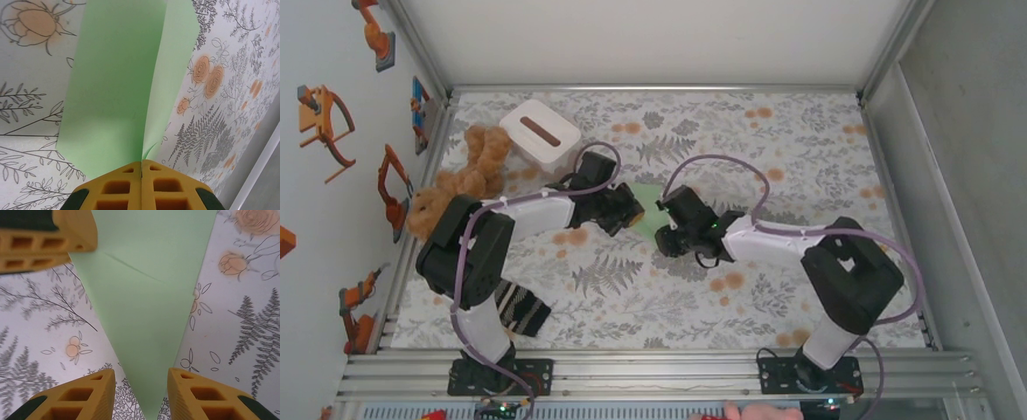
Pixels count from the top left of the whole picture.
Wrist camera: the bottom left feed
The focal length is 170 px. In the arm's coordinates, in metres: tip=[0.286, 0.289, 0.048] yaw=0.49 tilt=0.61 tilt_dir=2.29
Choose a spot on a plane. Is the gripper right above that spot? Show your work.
Plane: pixel (149, 284)
Where the gripper would land: (148, 367)
Gap right in the image ≈ 0.001 m
Gap up in the image ≈ 0.062 m
Image right, in the arm's axes = (cos(yaw), sin(yaw)) = (cos(0.49), sin(0.49)) = (0.882, 0.471)
Image up, in the arm's axes = (-sin(yaw), cos(yaw)) = (-0.471, 0.882)
Move = gap right · image right + gap up · image up = 0.001 · (0.882, 0.471) + 0.062 · (-0.471, 0.882) = (-0.028, 0.055) m
Target = tip + move = (0.286, 0.289) + (-0.028, 0.055) = (0.258, 0.344) m
Distance to move = √((-0.028)² + 0.055²) = 0.062 m
Lined up (within 0.02 m)? 0.062 ≥ 0.02, so no
